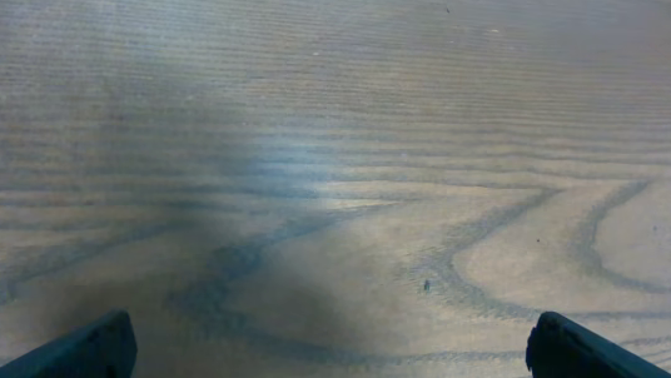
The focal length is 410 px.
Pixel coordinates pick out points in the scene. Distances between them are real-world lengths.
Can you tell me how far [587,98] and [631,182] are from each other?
66 millimetres

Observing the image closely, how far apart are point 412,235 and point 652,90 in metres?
0.26

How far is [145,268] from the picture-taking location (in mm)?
159

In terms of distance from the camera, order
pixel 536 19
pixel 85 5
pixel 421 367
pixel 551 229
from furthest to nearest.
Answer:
pixel 536 19
pixel 551 229
pixel 85 5
pixel 421 367

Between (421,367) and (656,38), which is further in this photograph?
(656,38)

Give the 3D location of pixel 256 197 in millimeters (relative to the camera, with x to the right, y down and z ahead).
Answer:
(-36, 4, 185)

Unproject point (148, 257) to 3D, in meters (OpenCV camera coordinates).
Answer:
(-0.075, 0.027, 0.161)

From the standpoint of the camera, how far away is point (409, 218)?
20.6 cm

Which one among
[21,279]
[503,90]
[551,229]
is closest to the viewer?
[21,279]

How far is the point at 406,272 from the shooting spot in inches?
7.60

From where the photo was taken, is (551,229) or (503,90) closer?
(551,229)

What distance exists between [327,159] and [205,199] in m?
0.06

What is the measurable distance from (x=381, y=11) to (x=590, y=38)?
0.607ft

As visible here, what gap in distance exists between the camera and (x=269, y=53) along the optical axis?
0.731 feet

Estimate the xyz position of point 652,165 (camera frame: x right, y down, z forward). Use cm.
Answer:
(21.9, -1.6, 28.2)

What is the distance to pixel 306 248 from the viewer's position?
0.18 m

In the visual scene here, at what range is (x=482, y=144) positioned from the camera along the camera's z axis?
0.24 meters

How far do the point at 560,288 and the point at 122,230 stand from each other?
0.707 feet

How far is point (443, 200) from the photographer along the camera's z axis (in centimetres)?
21.7

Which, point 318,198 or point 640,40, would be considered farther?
point 640,40

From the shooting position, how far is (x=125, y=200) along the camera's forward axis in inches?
6.59

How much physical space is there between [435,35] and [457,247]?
0.15 m

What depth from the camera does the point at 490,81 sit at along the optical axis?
0.879 ft
